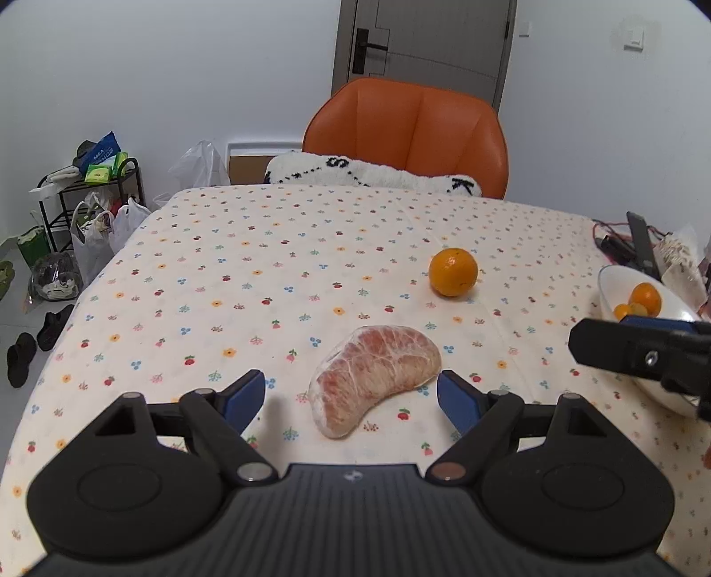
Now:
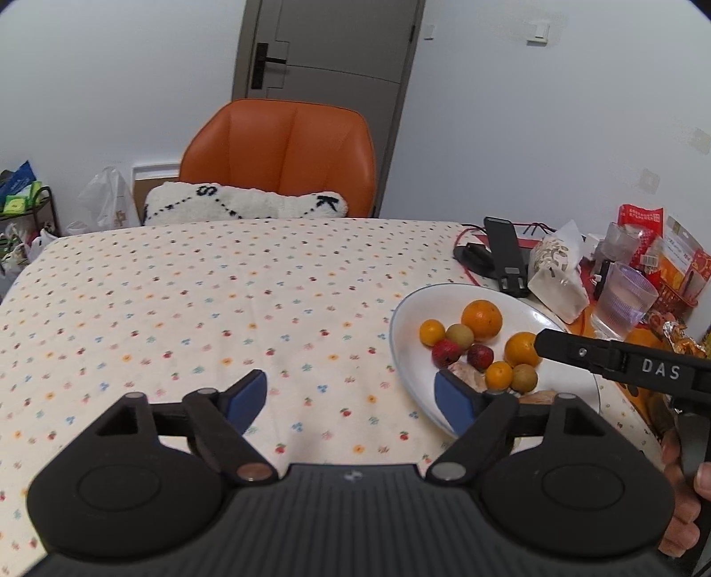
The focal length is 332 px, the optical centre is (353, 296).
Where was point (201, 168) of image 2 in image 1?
[327, 141]
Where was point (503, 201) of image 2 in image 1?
[604, 202]
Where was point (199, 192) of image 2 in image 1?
[329, 163]
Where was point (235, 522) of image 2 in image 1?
on the gripper
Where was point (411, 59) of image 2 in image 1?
[507, 55]
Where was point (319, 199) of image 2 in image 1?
[454, 181]
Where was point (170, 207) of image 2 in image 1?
[297, 175]
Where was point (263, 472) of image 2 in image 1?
on the gripper
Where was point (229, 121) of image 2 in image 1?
[355, 97]
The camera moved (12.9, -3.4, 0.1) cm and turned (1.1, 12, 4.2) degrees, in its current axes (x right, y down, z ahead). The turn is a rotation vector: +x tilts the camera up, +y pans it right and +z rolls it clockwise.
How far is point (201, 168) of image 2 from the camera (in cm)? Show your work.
In image 1: (327, 141)
Lens distortion: too large to triangulate
Depth ≈ 68.1 cm
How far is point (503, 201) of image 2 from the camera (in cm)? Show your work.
In image 1: (604, 202)
Lens distortion: too large to triangulate
Depth ≈ 105.7 cm
